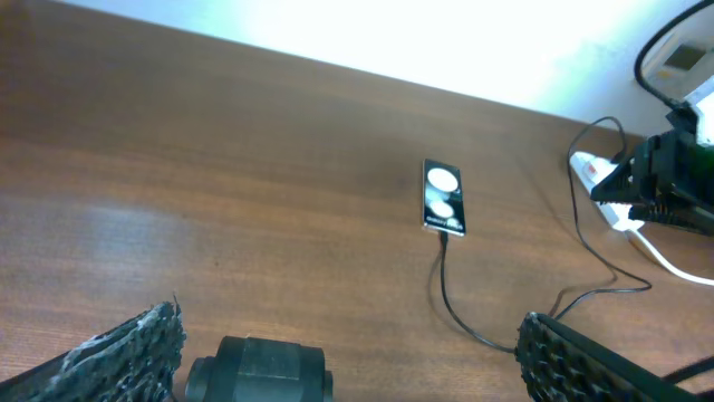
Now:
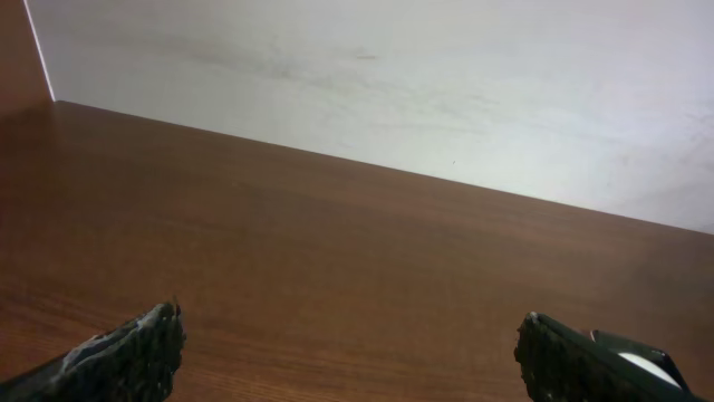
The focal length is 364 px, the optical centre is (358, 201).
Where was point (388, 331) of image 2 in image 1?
[313, 158]
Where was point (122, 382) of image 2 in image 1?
on the gripper
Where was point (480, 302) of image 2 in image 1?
[367, 145]
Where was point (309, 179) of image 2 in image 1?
[258, 67]
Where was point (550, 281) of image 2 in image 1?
[412, 135]
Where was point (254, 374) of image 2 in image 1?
[245, 176]
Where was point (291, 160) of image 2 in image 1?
[242, 51]
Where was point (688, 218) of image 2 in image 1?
[519, 97]
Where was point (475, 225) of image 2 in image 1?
[374, 101]
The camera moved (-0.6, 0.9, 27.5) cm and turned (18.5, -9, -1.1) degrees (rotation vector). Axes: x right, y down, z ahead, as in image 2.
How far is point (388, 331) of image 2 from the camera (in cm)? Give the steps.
Match in image 1: (313, 158)
Lens distortion: small
Without the rotation = (313, 158) rotated by (-18.5, 9, 1.1) degrees = (370, 277)
Disparity in y = 277 - 331 = -54 px
Pixels from centre = 277 - 201 = 76 px
Depth = (focal length * move down - pixels from centre * move ahead) / disparity = (364 * 0.9 - 76 * 27.5) / (-54) = (327.6 - 2090) / (-54) = -1762.4 / (-54) = 32.6 cm
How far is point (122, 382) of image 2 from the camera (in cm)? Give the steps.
Match in image 1: it moves with the camera, so can't triangulate
Estimated depth ≈ 7.2 cm
